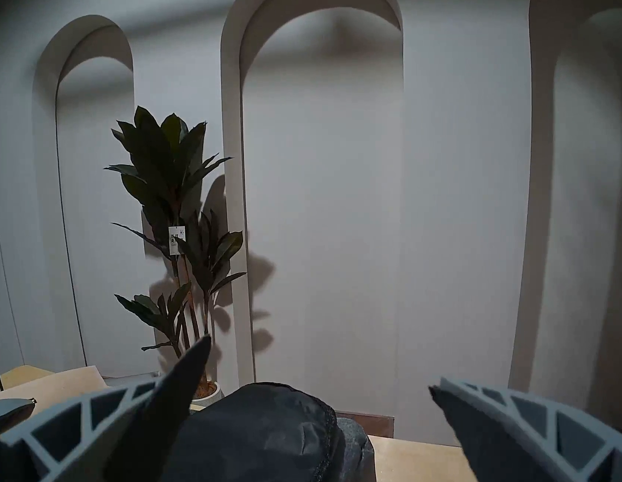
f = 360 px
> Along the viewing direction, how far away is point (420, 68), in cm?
About 141 centimetres
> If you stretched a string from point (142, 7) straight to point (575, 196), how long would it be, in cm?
About 221 centimetres
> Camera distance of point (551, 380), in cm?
About 157 centimetres
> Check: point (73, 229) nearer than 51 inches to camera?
Nope
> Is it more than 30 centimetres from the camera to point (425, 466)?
Yep
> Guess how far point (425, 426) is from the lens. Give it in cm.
About 160 centimetres
